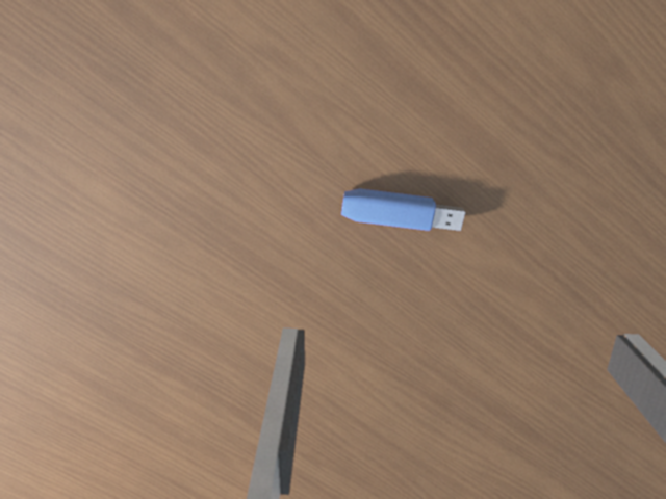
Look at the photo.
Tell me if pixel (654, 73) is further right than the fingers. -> Yes.
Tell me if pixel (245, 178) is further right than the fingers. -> No.
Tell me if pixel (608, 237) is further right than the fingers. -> Yes.
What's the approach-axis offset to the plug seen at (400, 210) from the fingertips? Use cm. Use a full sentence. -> The forward distance from the fingertips along the approach axis to the plug seen at (400, 210) is 8.3 centimetres.
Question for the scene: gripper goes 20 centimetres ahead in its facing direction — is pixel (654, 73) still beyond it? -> No.
